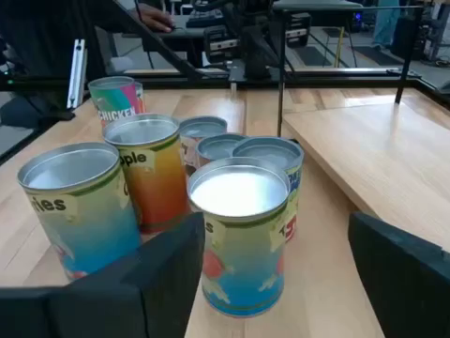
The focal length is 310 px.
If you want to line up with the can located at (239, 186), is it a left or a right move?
left
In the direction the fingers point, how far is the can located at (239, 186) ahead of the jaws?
about 3.8 in
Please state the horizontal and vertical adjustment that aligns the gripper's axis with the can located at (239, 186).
left by 0.8 in, then down by 1.1 in
